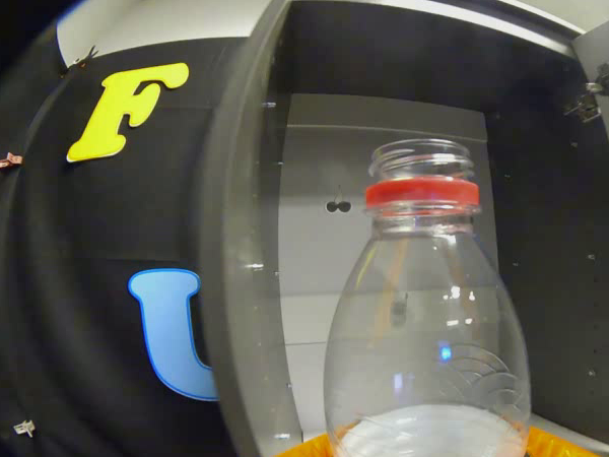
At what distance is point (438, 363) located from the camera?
71mm

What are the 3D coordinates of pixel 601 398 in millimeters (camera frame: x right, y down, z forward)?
(317, 220, 200)

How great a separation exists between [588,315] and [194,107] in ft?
2.867

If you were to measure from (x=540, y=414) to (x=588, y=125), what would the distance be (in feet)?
1.575

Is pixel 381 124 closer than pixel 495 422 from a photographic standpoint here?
No

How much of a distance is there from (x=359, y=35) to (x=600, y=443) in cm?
64.3

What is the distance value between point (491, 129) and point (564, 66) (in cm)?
22.7

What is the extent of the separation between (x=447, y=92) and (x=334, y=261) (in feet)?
1.193

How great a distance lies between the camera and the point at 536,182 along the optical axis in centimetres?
37.0

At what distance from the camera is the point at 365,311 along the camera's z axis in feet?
0.282

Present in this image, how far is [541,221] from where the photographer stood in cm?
35.8

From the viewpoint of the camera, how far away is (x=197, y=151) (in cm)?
67.8

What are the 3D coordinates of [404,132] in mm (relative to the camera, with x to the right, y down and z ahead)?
(158, -191, 520)

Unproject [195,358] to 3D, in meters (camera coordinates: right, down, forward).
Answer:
(-0.232, 0.262, 0.561)

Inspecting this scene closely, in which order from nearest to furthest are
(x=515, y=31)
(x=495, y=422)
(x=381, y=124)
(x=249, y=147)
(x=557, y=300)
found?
1. (x=495, y=422)
2. (x=249, y=147)
3. (x=515, y=31)
4. (x=557, y=300)
5. (x=381, y=124)

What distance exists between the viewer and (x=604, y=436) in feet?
0.571

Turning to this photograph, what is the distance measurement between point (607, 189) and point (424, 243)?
32.1 cm

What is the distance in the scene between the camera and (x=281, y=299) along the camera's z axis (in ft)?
1.492

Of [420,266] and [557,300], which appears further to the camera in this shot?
[557,300]

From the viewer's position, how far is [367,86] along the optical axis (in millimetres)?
490

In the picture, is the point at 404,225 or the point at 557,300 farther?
the point at 557,300

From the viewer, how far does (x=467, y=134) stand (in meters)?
0.519

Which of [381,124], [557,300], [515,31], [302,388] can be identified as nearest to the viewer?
[515,31]
